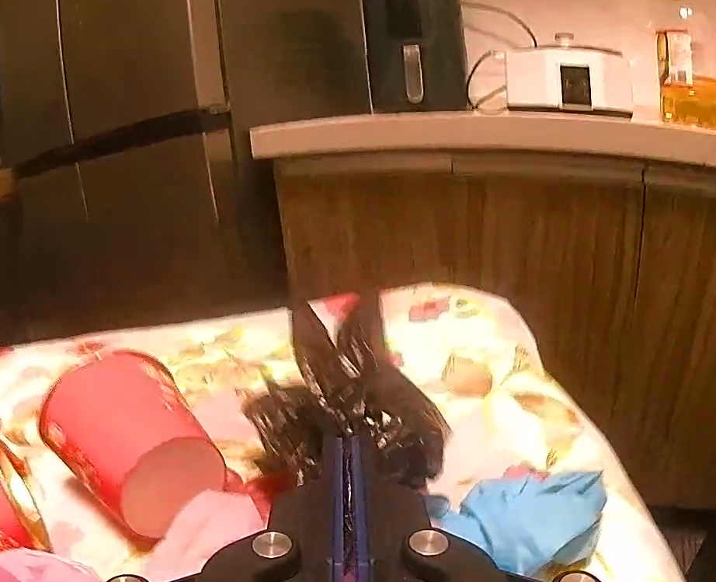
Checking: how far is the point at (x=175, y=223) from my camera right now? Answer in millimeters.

785 mm

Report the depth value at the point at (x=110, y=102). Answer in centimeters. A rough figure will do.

74 cm

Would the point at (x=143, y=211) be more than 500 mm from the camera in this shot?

Yes

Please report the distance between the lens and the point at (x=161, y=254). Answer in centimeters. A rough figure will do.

82 cm

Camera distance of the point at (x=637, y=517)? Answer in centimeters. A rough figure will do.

18 cm

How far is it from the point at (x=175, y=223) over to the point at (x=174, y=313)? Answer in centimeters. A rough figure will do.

18 cm

